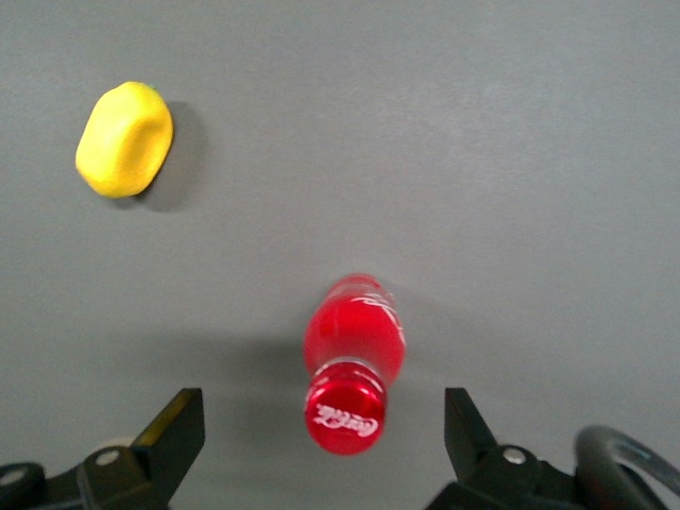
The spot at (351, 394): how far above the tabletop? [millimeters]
Approximately 194 mm
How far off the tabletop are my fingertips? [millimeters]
Approximately 155 mm
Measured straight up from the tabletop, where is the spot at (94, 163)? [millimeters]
Approximately 45 mm
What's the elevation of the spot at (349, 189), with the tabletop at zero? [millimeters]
Approximately 0 mm
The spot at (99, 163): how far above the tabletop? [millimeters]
Approximately 45 mm
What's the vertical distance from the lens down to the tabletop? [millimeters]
Approximately 306 mm
